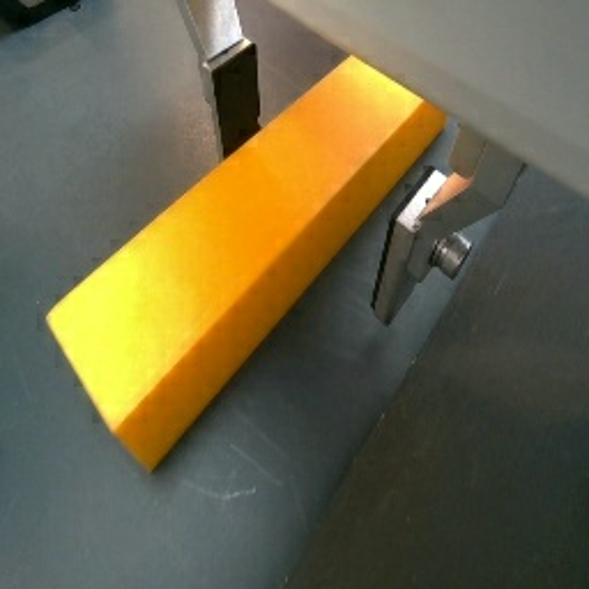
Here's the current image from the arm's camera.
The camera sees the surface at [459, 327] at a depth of 0.13 m.
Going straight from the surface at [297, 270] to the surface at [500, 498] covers 0.08 m.
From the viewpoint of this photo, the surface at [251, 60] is 0.14 m away.
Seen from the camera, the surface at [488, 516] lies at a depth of 0.08 m.
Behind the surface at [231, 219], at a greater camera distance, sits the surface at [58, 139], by 0.06 m.
